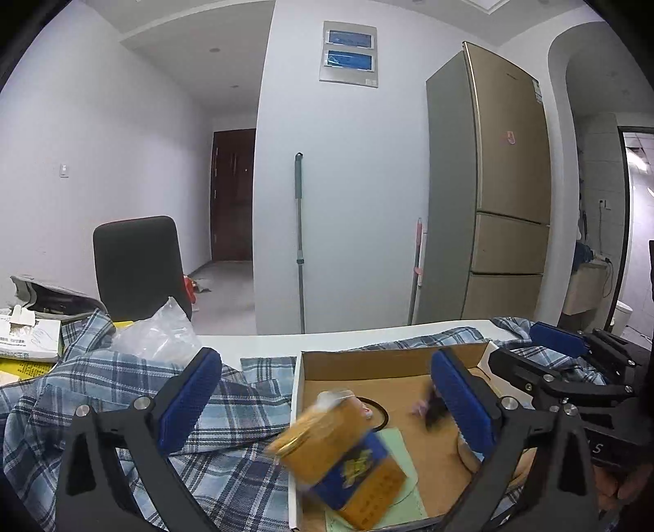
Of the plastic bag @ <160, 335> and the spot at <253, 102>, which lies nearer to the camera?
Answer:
That would be the plastic bag @ <160, 335>.
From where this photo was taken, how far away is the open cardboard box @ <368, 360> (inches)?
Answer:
Depth: 10.1 inches.
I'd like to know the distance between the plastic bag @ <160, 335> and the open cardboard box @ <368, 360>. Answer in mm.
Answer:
That's roughly 239 millimetres.
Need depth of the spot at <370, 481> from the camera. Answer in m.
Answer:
The camera is 0.107 metres from the spot at <370, 481>.
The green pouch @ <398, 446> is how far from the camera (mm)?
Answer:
The green pouch @ <398, 446> sits about 165 millimetres away.
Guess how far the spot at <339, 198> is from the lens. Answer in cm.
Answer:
Its depth is about 125.4 centimetres.
